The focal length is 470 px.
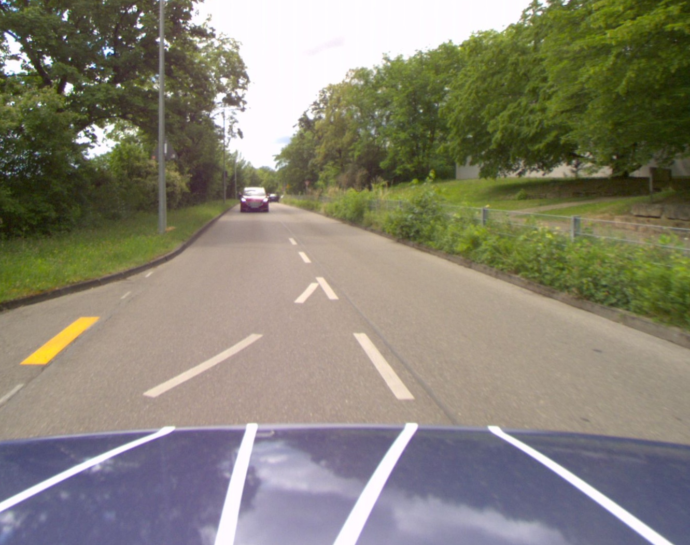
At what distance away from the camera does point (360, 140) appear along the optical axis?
49.0 m

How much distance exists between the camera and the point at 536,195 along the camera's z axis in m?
28.1

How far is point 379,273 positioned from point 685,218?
332 inches

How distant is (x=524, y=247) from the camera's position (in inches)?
324

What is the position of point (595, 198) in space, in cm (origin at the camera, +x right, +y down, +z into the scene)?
(1171, -380, 2538)

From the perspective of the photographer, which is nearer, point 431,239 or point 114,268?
point 114,268

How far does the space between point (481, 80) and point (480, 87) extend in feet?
2.12

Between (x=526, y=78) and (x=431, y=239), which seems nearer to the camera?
(x=431, y=239)

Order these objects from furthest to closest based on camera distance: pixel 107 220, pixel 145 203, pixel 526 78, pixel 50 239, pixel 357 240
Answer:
pixel 526 78 > pixel 145 203 > pixel 107 220 > pixel 357 240 > pixel 50 239

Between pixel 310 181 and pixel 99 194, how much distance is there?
185 ft

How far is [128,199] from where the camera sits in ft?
58.4

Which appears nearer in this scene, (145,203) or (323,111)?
(145,203)

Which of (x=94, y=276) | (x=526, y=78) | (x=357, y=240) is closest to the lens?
(x=94, y=276)

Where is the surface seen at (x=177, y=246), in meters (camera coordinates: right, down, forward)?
(-4.24, -0.61, 11.33)

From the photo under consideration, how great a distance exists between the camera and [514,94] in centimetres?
2778

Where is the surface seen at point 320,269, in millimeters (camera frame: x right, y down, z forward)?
(-564, -90, 9607)

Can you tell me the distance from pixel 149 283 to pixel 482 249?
19.5 feet

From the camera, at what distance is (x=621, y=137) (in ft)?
40.2

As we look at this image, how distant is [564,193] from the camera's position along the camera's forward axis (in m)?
27.0

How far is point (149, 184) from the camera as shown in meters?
21.2

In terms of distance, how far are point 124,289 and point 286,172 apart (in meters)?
70.1

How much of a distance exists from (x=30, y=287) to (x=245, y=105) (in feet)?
95.7

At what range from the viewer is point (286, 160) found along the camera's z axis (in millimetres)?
75354
